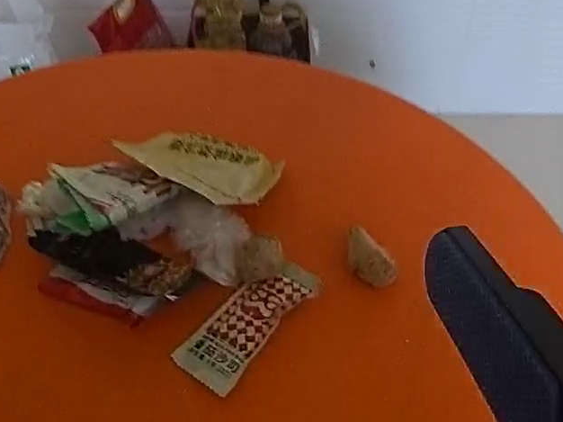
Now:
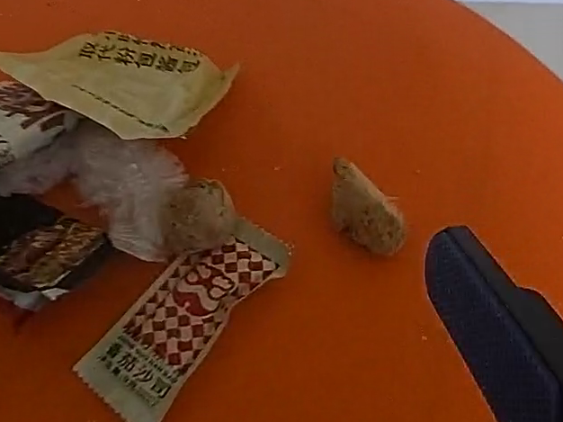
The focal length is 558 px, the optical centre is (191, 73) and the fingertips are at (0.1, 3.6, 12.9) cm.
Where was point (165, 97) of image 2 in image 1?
[237, 179]
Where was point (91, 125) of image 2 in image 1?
[190, 194]
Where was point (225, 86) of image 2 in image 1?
[276, 175]
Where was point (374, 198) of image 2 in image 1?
[375, 250]
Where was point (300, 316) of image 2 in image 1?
[328, 323]
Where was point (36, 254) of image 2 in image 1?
[149, 278]
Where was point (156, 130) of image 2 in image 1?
[235, 199]
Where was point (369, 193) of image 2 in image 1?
[372, 247]
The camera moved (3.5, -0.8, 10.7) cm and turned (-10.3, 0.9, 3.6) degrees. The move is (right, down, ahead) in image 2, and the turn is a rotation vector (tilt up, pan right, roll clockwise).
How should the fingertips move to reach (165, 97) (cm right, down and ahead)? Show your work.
Same point in image 1: (237, 179)
Lens distortion: small
With the camera's turn undone = (237, 179) rotated by (10.3, -0.9, -3.6) degrees = (231, 75)
Parallax in x = 231 − 165 = 66 px
Pixels from centre = 231 − 191 = 40 px
Depth = (focal length × move right − pixels from centre × move ahead) / parallax = (558 × 3.5 − 40 × 10.7) / 66 = (1953 − 428) / 66 = 1525 / 66 = 23.1 cm
Right of the camera = (x − centre x) × depth / focal length = (165 − 191) × 23.1 / 558 = -1.1 cm
Down from the camera = (y − centre y) × depth / focal length = (97 − 73) × 23.1 / 558 = 1.0 cm
Offset = (right, down, depth) − fingertips = (-1.1, 1.0, 23.1) − (0.1, 3.6, 12.9) = (-1.2, -2.6, 10.2) cm
Between the fingers? no
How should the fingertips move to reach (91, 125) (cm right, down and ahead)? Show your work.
Same point in image 1: (190, 194)
Lens distortion: small
With the camera's turn undone = (190, 194) rotated by (10.3, -0.9, -3.6) degrees = (186, 92)
Parallax in x = 186 − 91 = 95 px
Pixels from centre = 186 − 191 = -5 px
Depth = (focal length × move right − pixels from centre × move ahead) / parallax = (558 × 3.5 − (-5) × 10.7) / 95 = (1953 − (-53.5)) / 95 = 2006.5 / 95 = 21.1 cm
Right of the camera = (x − centre x) × depth / focal length = (91 − 191) × 21.1 / 558 = -3.8 cm
Down from the camera = (y − centre y) × depth / focal length = (125 − 73) × 21.1 / 558 = 2.0 cm
Offset = (right, down, depth) − fingertips = (-3.8, 2.0, 21.1) − (0.1, 3.6, 12.9) = (-3.9, -1.6, 8.2) cm
Between the fingers? no
